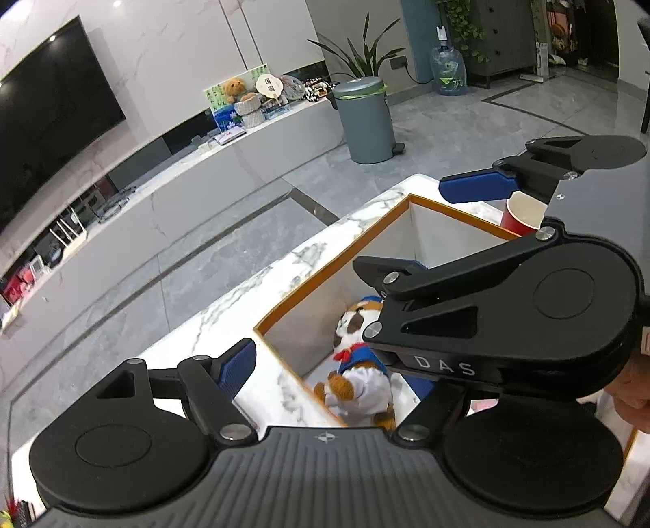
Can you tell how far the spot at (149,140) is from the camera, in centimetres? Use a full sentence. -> In this image, the depth of the spot at (149,140) is roughly 132 cm.
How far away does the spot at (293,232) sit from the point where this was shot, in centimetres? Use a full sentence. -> Along the camera's viewing axis, the spot at (293,232) is 122 cm out.
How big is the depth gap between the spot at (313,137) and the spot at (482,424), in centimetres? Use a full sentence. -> Compared with the spot at (482,424), the spot at (313,137) is farther from the lens by 150 cm.
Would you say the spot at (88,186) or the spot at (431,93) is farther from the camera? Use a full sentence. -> Of the spot at (88,186) and the spot at (431,93), the more distant from the viewpoint is the spot at (431,93).
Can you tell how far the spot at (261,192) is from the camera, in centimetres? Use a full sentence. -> Along the camera's viewing axis, the spot at (261,192) is 153 cm out.
